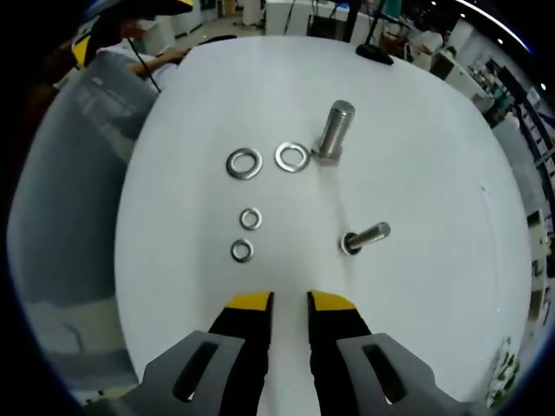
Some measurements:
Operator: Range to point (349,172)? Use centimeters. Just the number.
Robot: 17.4
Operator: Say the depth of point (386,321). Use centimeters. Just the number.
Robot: 12.7
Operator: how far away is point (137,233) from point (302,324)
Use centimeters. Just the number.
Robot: 17.8
